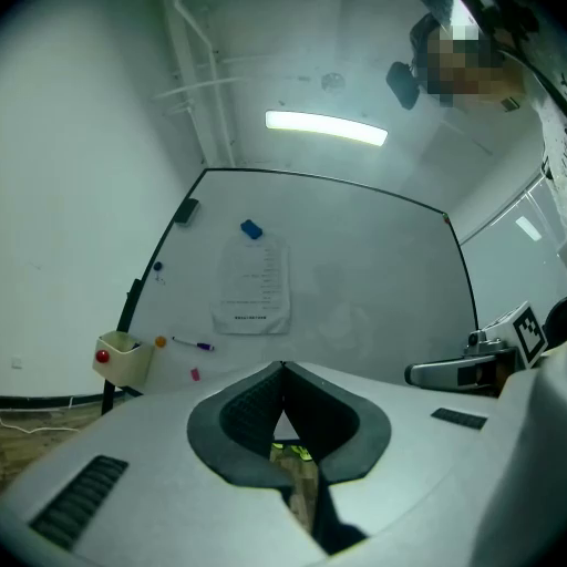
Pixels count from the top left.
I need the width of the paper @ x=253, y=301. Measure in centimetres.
My estimate is 19.8 centimetres.
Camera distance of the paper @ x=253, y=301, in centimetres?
Roughly 43.4 centimetres from the viewpoint.
